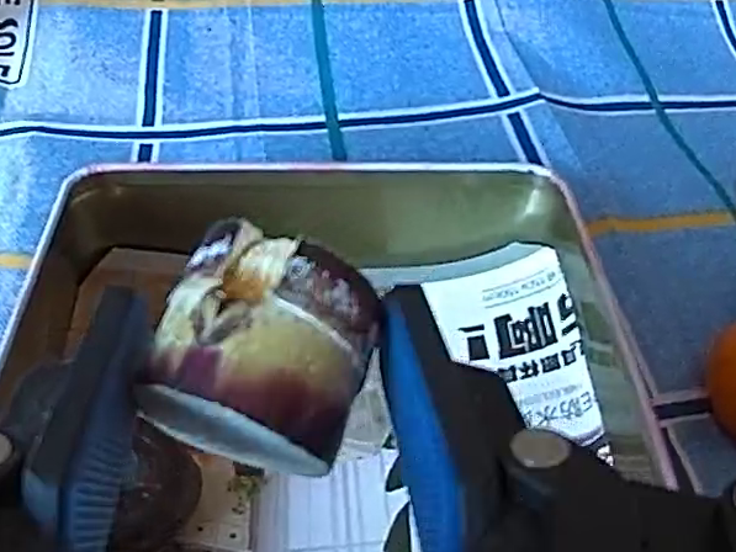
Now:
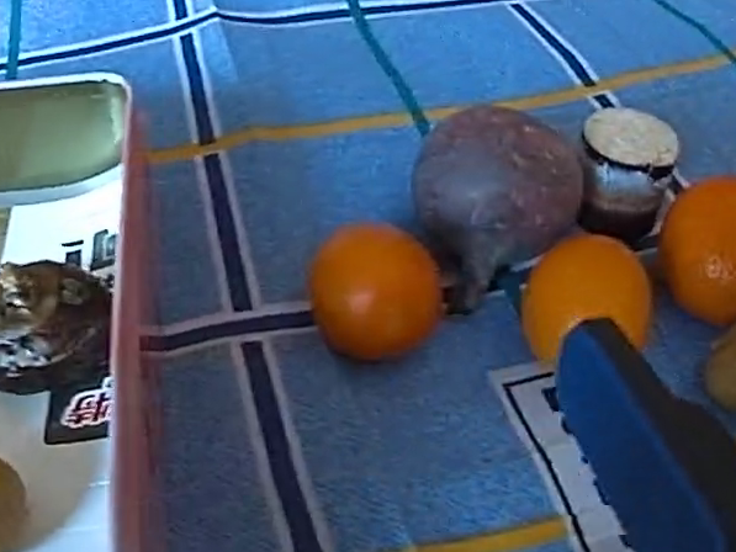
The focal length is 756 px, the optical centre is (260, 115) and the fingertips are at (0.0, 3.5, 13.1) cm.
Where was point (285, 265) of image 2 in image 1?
[667, 356]
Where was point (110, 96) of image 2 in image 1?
[528, 184]
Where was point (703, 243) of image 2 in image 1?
out of view
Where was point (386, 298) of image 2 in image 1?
out of view
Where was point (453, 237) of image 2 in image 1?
out of view
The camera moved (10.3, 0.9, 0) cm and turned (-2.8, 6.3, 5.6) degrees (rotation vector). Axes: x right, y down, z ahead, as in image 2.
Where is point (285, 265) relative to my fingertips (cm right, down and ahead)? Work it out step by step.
Match in image 1: (667, 356)
Lens distortion: too large to triangulate
Estimated depth ≈ 21.8 cm
Right of the camera = (x - centre x) * depth / focal length = (285 - 260) * 21.8 / 756 = 0.7 cm
Down from the camera = (y - centre y) * depth / focal length = (265 - 115) * 21.8 / 756 = 4.3 cm
From the fingertips = (right, down, depth) - fingertips = (0.7, 4.3, 21.8) - (0.0, 3.5, 13.1) = (0.7, 0.8, 8.7) cm
Between the fingers? no
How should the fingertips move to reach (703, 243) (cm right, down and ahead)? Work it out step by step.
Match in image 1: out of view, so can't triangulate
Estimated depth ≈ 18.0 cm
Right of the camera ≈ 12.2 cm
Down from the camera ≈ 3.5 cm
From the fingertips = (right, down, depth) - fingertips = (12.2, 3.5, 18.0) - (0.0, 3.5, 13.1) = (12.2, 0.0, 4.9) cm
Between the fingers? no
